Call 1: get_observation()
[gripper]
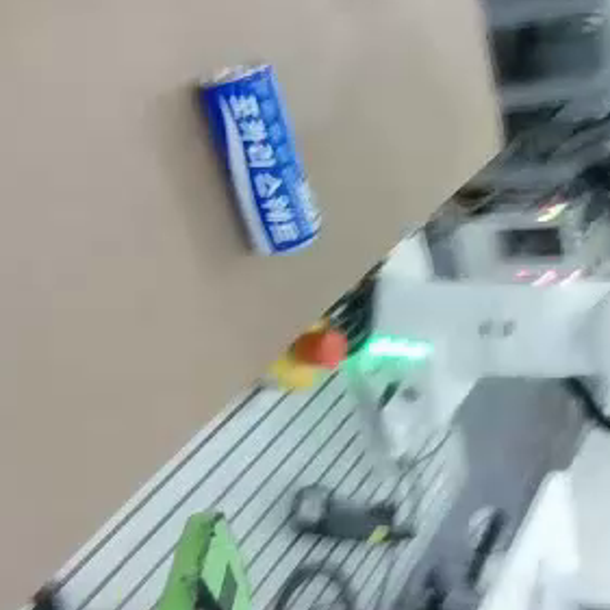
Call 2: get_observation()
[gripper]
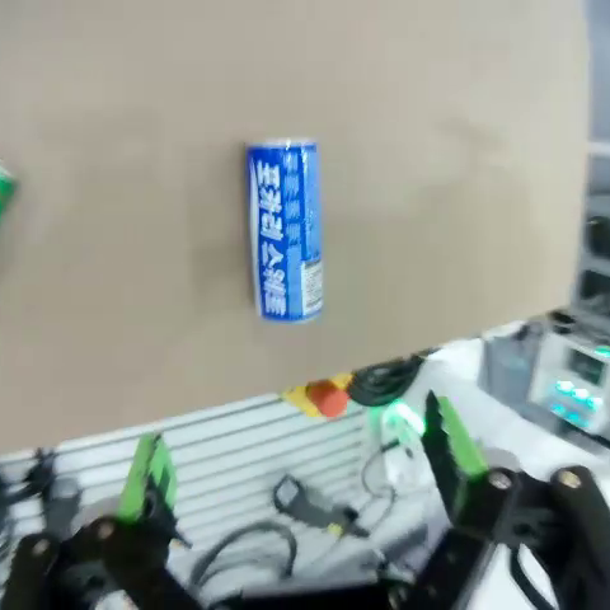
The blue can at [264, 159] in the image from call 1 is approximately 5.1 centimeters in width.
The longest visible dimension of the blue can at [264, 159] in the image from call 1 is 13.3 centimeters.
